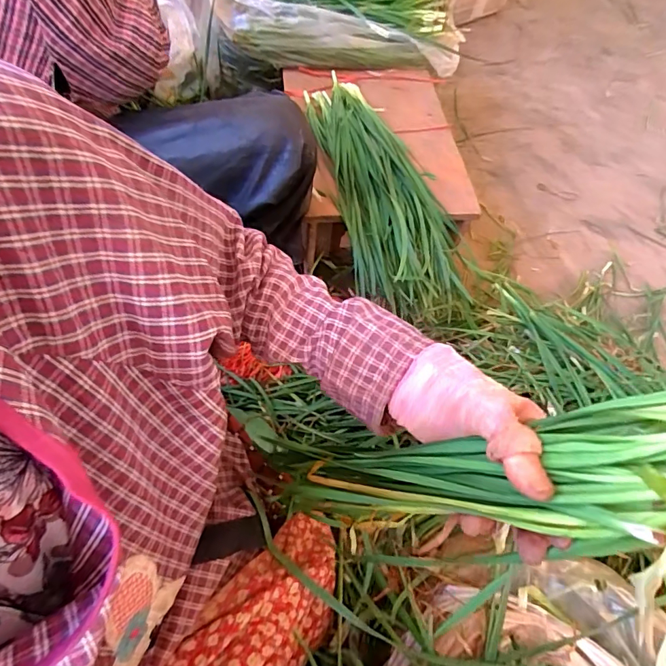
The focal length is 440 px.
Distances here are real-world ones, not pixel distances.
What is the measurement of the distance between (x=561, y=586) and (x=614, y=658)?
0.249 ft

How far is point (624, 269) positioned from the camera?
1087mm

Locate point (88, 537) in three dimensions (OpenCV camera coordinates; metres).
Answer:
(-0.120, 0.101, 0.216)

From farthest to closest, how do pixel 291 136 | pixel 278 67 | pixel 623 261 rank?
pixel 623 261 > pixel 278 67 > pixel 291 136

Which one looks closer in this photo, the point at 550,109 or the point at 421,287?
the point at 421,287

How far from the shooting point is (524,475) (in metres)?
0.248

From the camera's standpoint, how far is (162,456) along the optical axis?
291mm

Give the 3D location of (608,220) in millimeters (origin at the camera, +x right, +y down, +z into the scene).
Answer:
(742, -303, 1181)

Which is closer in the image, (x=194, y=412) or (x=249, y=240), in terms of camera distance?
(x=194, y=412)

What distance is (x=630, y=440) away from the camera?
0.221 metres

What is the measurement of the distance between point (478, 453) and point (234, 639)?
275 millimetres

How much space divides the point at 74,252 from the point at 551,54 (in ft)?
5.807

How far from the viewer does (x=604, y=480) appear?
0.767 ft

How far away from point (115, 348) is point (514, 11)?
1.847 meters

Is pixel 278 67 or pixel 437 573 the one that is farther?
pixel 278 67

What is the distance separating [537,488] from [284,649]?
1.037 feet

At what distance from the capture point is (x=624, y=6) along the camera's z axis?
5.293 feet

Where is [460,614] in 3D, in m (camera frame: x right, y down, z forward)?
(0.136, 0.300, 0.469)

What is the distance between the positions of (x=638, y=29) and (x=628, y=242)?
102.5 cm

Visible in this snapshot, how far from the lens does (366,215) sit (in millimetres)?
744

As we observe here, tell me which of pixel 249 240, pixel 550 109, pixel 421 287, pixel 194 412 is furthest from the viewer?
pixel 550 109

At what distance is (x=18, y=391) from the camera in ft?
0.556

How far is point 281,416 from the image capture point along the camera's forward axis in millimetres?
751
